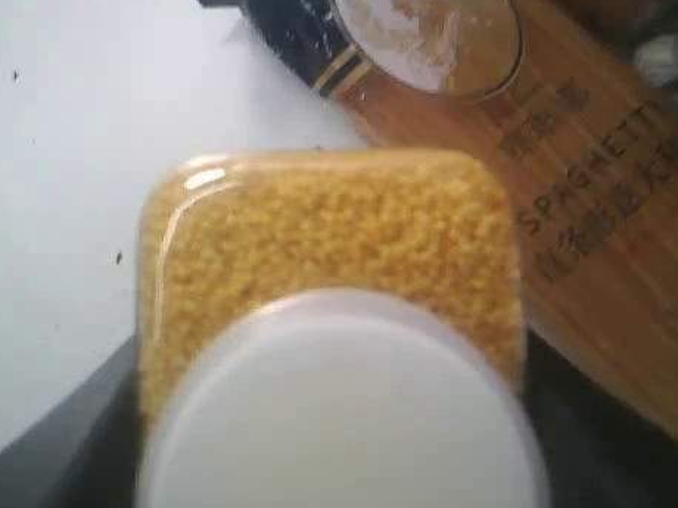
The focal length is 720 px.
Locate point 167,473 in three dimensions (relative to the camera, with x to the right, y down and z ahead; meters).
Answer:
(-0.017, 0.022, 0.074)

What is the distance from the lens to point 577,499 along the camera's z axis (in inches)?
3.23

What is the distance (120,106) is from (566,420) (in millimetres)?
223

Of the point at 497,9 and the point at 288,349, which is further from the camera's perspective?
the point at 497,9

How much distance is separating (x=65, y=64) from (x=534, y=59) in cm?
17.5

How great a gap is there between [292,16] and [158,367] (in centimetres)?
17.3

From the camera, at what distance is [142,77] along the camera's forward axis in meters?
0.273

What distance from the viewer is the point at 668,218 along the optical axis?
0.735ft

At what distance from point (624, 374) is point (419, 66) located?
112 millimetres

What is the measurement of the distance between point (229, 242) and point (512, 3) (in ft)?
0.587

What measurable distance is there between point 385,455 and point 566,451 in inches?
1.00

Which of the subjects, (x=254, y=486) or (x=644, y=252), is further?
(x=644, y=252)

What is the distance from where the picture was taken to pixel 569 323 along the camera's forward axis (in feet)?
0.731

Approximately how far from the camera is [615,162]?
226 mm

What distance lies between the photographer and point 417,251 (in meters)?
0.092

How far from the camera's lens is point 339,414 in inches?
2.99

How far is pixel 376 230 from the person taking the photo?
92 mm

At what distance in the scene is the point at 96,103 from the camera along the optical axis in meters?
0.272

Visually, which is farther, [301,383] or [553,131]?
[553,131]

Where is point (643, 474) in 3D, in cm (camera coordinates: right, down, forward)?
(3.3, 2.4, 8.4)

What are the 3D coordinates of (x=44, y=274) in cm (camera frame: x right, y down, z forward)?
(-10.5, 0.7, 25.9)
